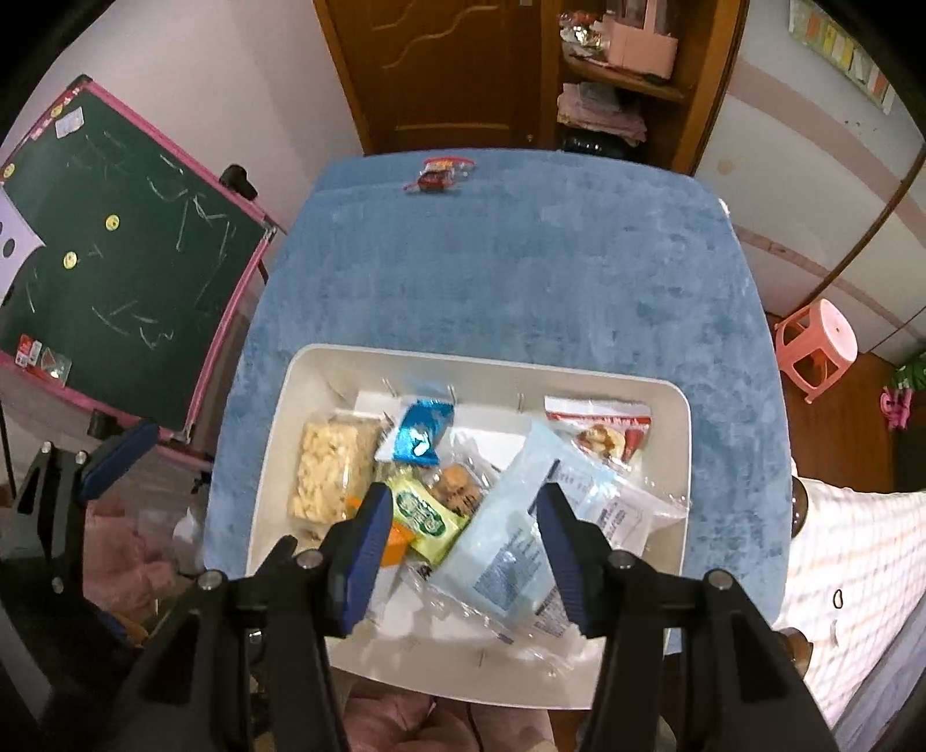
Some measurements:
Poking the red-and-white pack seen at (602, 426) so it moves away from the image's vertical centre line: right or left side?
Left.
To make the small red snack pack seen at (437, 174) as far from the camera as the green pack seen at (426, 515), which way would the small red snack pack seen at (437, 174) need to move, away from the camera or toward the camera?
Toward the camera.
